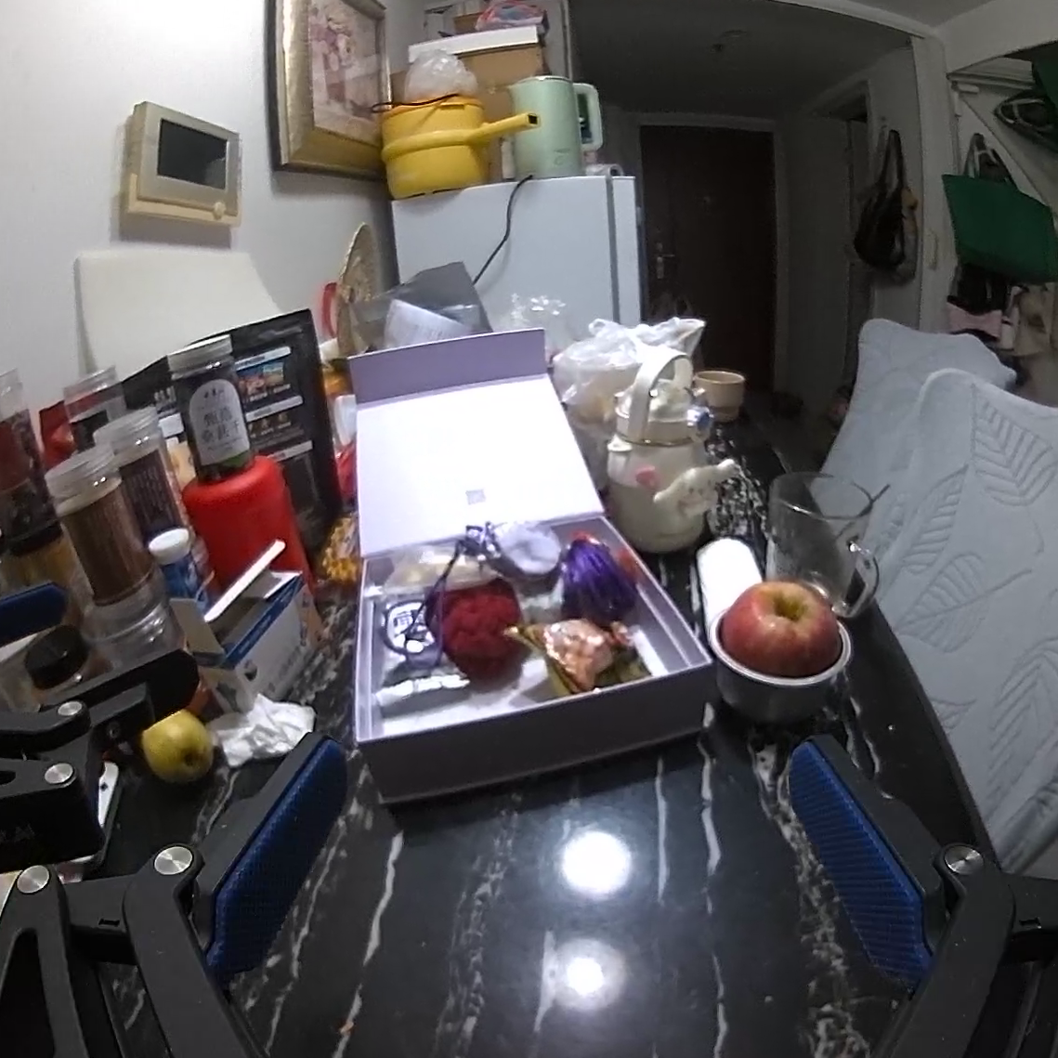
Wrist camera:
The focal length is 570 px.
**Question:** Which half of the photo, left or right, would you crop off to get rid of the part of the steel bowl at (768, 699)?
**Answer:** right

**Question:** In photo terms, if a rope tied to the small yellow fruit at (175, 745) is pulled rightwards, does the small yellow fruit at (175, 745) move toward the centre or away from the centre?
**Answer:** toward the centre

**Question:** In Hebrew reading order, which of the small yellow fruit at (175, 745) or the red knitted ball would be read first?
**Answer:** the red knitted ball

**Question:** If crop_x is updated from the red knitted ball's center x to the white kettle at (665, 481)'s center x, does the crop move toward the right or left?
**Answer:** right

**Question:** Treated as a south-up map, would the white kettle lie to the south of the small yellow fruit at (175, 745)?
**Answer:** yes

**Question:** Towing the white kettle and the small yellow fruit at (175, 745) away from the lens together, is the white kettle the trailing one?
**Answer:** no

